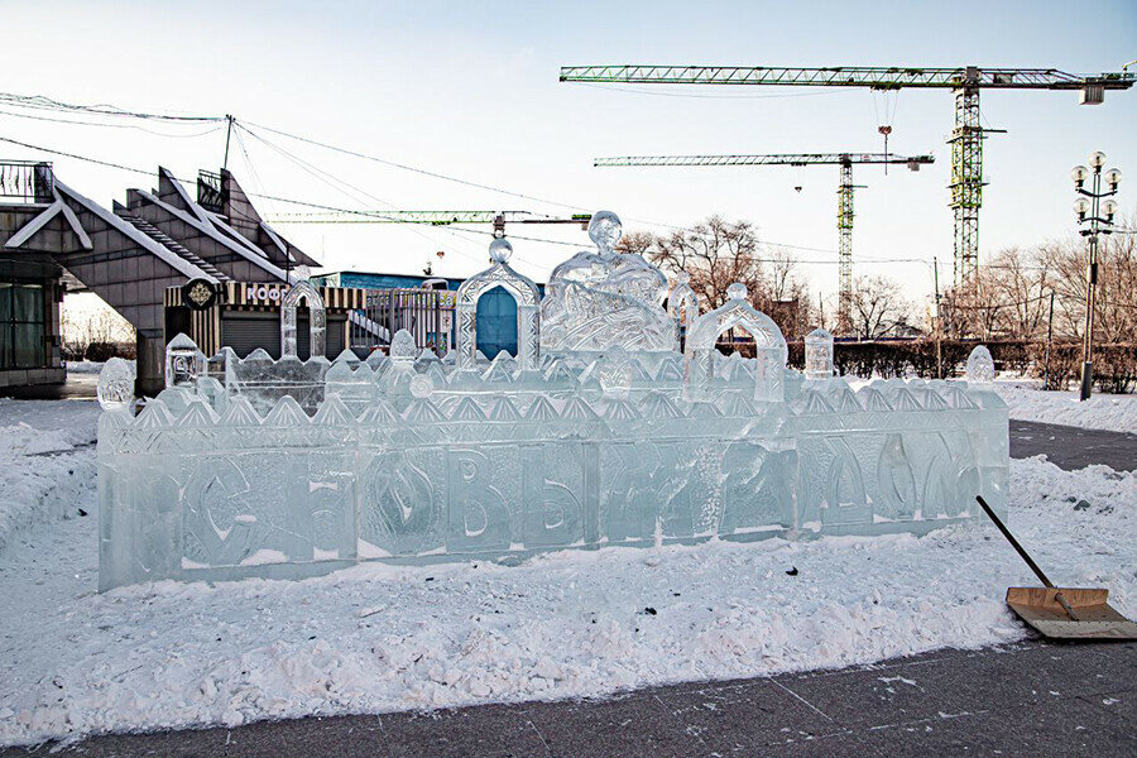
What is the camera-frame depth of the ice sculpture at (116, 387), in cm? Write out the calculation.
Opposite edges: (116, 357), (116, 410)
Real size across the view ≈ 33.2 cm
Size in the image = 410 − 357 = 53 px
Focal length ≈ 800 px
Depth = focal length × real size / size in the image = 800 × 33.2 / 53 = 501.1 cm
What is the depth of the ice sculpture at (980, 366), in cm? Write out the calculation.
Opposite edges: (980, 345), (980, 383)
Real size across the view ≈ 31.3 cm
Size in the image = 383 − 345 = 38 px
Depth = focal length × real size / size in the image = 800 × 31.3 / 38 = 658.9 cm
